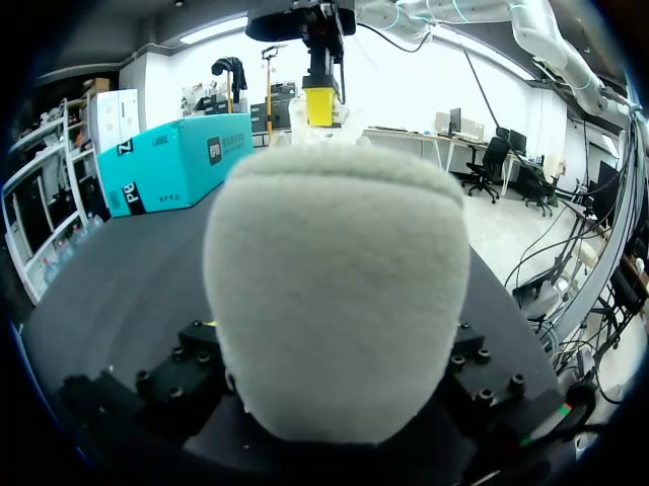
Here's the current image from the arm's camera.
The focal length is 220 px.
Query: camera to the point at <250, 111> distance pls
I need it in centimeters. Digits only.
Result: 231.9
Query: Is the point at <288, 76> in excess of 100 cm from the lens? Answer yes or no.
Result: yes
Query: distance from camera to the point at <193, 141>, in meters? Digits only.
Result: 0.294
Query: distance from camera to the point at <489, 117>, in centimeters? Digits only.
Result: 247.4
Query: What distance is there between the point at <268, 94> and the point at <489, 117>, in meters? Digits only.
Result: 3.544
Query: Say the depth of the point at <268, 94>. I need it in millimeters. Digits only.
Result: 1997
